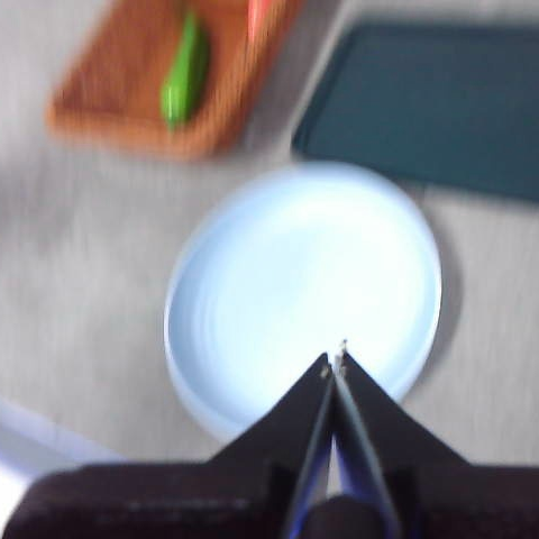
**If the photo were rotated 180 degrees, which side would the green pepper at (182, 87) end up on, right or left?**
right

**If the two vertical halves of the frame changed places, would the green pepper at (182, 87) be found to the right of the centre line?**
yes

